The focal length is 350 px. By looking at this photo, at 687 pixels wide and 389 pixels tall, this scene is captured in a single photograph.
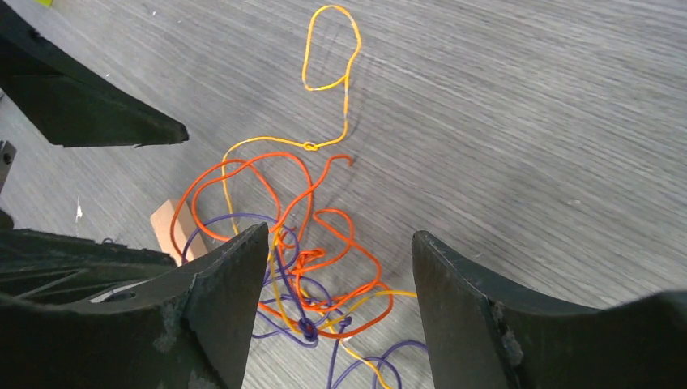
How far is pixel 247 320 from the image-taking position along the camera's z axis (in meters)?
0.119

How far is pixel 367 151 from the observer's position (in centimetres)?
20.2

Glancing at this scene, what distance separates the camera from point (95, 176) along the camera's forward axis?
0.310m

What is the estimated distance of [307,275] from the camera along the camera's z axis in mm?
210

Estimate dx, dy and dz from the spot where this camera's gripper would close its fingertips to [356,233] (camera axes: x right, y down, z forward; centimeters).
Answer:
(1.0, 0.5, 4.9)

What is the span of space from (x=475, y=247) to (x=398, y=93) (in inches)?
3.67

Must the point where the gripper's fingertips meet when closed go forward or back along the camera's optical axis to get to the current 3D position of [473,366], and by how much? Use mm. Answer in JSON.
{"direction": "back", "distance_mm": 70}

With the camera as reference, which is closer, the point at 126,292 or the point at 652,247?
the point at 126,292

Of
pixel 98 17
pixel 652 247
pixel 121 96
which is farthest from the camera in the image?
pixel 98 17

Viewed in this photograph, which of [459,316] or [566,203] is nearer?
[459,316]

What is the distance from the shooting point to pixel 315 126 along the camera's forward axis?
0.716 ft

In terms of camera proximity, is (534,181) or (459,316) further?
(534,181)

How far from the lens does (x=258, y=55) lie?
244 mm

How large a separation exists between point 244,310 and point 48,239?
0.090 metres

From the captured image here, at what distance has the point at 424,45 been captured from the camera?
0.636 feet

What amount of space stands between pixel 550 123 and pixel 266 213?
167 millimetres

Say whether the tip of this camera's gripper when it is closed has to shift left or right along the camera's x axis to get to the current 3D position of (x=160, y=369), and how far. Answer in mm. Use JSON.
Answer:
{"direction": "left", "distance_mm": 32}

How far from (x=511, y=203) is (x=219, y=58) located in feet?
0.730

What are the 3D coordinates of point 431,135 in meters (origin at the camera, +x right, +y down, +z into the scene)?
(0.046, -0.032, 0.187)

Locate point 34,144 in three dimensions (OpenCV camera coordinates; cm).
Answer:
(-32.2, -5.3, 35.9)

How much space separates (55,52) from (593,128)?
258 millimetres

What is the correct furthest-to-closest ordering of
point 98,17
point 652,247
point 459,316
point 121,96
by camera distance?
point 98,17, point 121,96, point 652,247, point 459,316

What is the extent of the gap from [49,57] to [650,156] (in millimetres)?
277

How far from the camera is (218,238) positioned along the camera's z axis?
0.785 feet

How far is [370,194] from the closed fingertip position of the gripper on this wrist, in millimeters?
54

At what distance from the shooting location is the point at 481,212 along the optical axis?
17.2 cm

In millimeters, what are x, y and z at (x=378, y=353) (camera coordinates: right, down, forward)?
(18, 85, 187)
